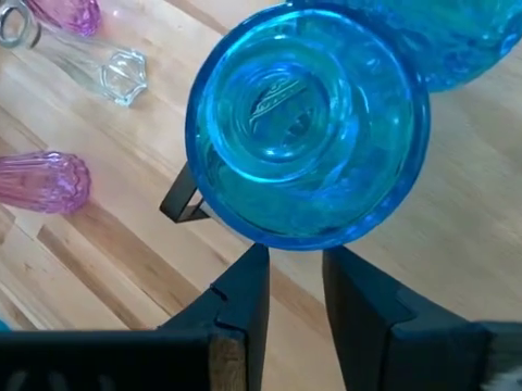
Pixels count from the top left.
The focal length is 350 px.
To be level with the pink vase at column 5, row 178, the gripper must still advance 8.3 inches.
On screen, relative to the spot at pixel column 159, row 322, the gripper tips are higher.
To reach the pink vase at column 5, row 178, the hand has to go left.
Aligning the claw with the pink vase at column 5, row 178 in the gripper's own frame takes 9.8 inches to the left and 1.7 inches down.
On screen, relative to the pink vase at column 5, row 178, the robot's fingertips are lower.
